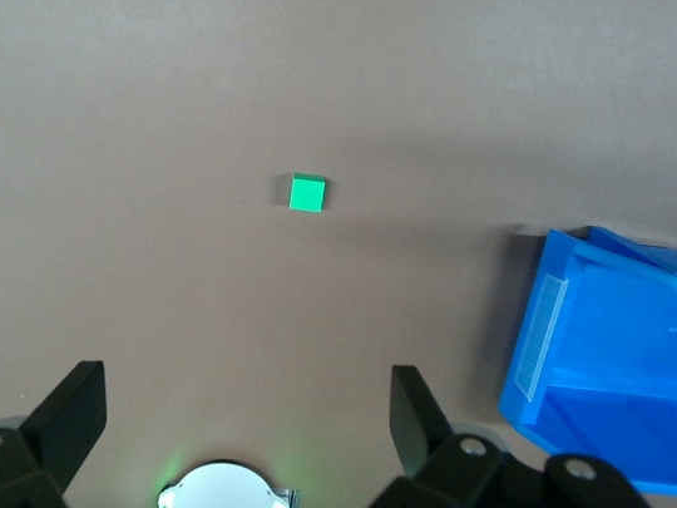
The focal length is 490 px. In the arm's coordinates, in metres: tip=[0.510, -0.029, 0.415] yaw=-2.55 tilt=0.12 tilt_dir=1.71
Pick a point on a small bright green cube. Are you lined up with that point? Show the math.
Small bright green cube: at (307, 187)
Where the gripper would land: (289, 198)
Gap right in the image ≈ 0.021 m
Gap up in the image ≈ 0.015 m
Image right, in the arm's axes = (cos(yaw), sin(yaw)) = (cos(-2.55), sin(-2.55)) = (-0.830, -0.558)
Image up, in the arm's axes = (-sin(yaw), cos(yaw)) = (0.558, -0.830)
Move = gap right × image right + gap up × image up = 0.021 × (-0.830, -0.558) + 0.015 × (0.558, -0.830) = (-0.009, -0.024) m
Target = tip + move = (0.510, -0.029) + (-0.009, -0.024) = (0.501, -0.053) m
Length of the move = √((-0.009)² + (-0.024)²) = 0.026 m
Lined up (within 0.02 m)? 0.026 ≥ 0.02, so no
